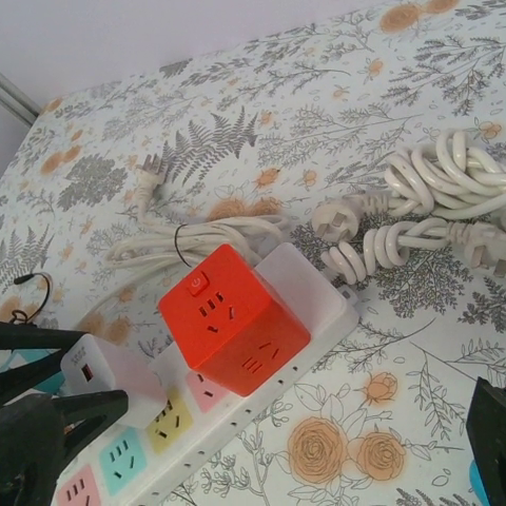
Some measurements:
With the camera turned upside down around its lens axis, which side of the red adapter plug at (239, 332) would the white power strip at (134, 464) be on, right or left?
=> Right
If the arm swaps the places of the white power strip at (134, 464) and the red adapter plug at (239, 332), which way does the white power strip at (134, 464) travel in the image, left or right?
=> Right
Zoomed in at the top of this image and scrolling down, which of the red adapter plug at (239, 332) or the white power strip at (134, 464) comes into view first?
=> The red adapter plug
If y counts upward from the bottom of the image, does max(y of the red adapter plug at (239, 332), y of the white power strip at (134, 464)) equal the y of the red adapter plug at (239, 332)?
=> Yes
